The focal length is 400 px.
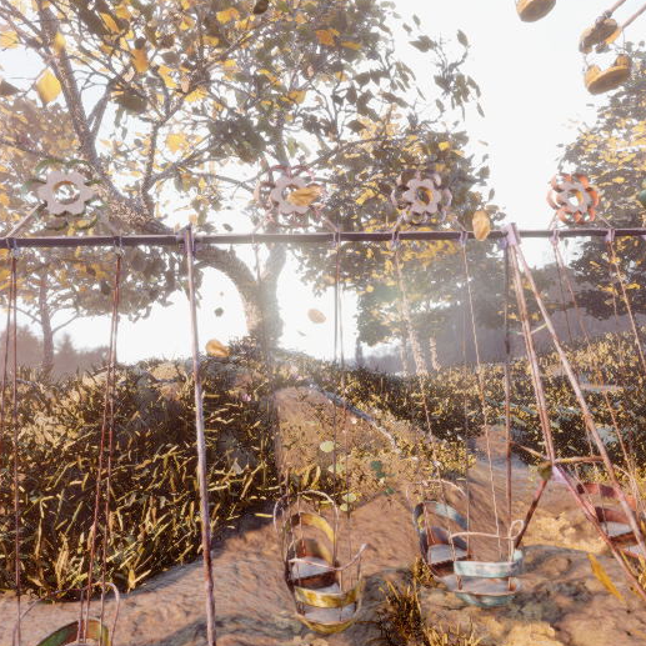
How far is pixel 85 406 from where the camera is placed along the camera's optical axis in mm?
11969

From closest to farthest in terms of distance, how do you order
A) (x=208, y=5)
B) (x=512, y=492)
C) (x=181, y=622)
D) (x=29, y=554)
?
(x=181, y=622), (x=29, y=554), (x=512, y=492), (x=208, y=5)

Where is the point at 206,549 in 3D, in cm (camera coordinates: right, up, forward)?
(-137, -261, 463)

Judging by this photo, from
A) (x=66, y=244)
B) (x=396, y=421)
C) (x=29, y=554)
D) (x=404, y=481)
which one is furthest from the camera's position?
(x=396, y=421)

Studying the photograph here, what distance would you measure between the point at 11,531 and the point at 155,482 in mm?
3170

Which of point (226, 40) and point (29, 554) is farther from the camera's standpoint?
point (226, 40)

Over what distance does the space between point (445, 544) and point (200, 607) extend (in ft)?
15.3

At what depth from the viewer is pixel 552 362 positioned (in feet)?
128

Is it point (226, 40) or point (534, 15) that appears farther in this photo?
point (534, 15)

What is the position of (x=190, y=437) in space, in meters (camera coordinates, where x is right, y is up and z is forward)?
(-3.88, -3.32, 11.44)

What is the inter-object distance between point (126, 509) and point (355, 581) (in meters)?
6.19

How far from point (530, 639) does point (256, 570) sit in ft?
16.6

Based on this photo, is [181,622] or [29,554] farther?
[29,554]

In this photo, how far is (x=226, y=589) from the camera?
299 inches

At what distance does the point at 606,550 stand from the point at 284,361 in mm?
12965

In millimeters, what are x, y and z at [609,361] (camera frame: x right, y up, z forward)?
(23419, -3136, 34912)

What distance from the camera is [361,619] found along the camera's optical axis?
6932 millimetres

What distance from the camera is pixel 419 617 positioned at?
6.29 meters

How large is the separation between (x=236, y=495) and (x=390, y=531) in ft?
12.5

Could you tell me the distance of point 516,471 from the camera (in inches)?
592

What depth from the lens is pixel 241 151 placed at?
6783 mm

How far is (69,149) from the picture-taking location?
3616cm

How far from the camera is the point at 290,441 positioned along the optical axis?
42.9 ft
